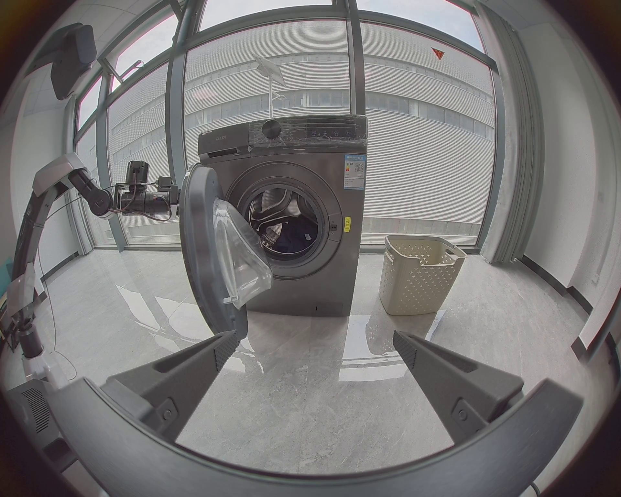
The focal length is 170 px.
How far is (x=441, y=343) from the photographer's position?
1.905 ft

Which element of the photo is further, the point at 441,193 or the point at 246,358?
the point at 441,193

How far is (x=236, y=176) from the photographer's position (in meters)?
0.527

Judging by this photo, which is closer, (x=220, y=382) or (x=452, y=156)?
(x=220, y=382)

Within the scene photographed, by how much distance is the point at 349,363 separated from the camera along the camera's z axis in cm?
57.0

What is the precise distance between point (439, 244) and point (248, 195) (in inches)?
39.16

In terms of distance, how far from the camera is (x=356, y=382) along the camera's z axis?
1.630ft

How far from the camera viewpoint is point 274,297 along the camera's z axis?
754 millimetres

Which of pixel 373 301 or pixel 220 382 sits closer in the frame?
pixel 220 382

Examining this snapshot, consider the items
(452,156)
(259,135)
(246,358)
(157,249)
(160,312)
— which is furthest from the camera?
(157,249)

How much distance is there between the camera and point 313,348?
640 mm

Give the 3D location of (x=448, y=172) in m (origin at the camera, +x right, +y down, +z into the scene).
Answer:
(1.152, -0.636, 1.083)

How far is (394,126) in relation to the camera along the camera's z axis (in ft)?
3.164

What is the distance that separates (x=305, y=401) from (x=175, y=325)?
746mm

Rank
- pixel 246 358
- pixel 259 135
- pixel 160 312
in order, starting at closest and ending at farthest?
pixel 259 135
pixel 246 358
pixel 160 312

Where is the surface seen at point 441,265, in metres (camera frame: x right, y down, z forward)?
(0.568, 0.075, 0.615)

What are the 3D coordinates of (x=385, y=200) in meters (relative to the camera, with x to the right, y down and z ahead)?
(0.593, -0.380, 1.241)

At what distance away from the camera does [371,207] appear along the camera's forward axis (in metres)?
1.272

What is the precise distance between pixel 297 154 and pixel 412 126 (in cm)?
110.2

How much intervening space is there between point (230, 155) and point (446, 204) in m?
1.647

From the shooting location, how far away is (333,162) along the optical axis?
48.5cm

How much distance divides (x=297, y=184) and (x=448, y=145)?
4.556 ft

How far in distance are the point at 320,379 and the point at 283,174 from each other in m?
0.731
